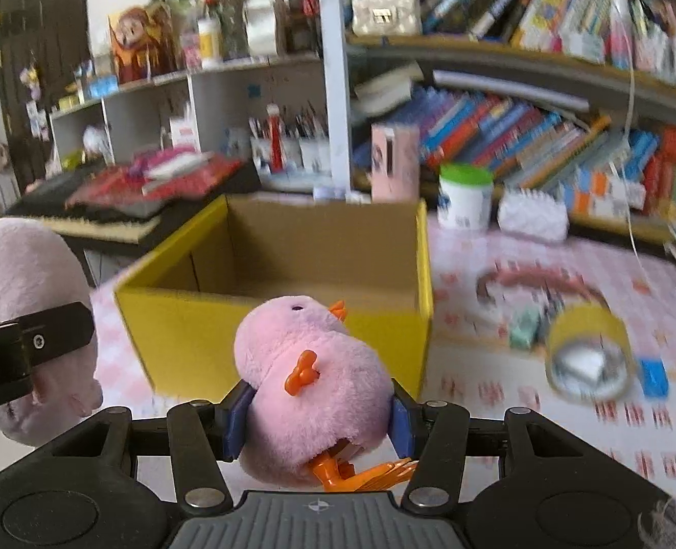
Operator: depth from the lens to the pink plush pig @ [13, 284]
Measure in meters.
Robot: About 0.111 m.
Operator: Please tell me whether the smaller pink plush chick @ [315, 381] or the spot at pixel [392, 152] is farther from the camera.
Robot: The farther one is the spot at pixel [392, 152].
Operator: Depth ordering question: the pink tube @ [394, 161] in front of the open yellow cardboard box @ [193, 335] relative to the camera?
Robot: no
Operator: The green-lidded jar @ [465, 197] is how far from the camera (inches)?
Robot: It's roughly 23.1 in from the lens.
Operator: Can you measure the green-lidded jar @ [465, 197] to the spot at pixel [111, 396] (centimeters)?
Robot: 56.5 cm
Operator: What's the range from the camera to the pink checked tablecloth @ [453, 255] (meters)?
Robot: Close to 0.557 m.
